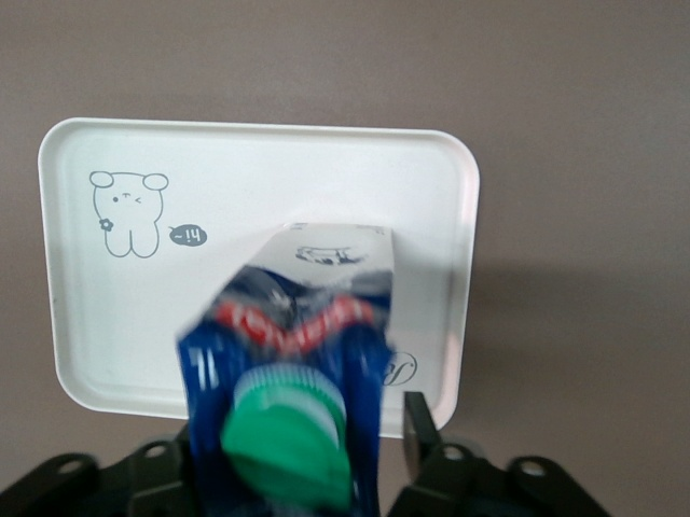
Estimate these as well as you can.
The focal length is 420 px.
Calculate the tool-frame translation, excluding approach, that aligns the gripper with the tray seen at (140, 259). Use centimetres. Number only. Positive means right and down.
-14.5, -4.3
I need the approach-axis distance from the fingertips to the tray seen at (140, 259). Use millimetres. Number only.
158
